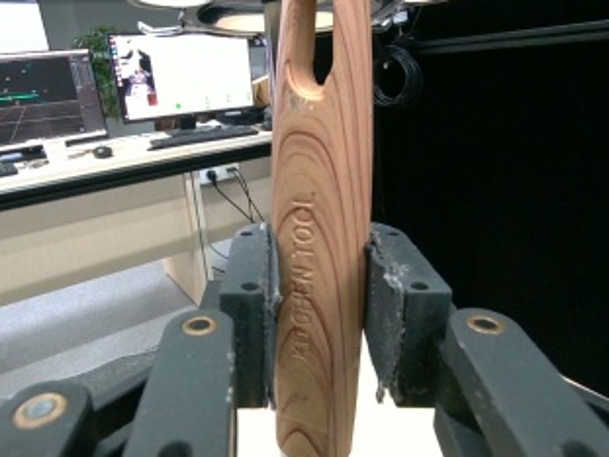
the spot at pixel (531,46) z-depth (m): 1.09
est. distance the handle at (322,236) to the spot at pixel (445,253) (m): 1.46
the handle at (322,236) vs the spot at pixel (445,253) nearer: handle at (322,236)
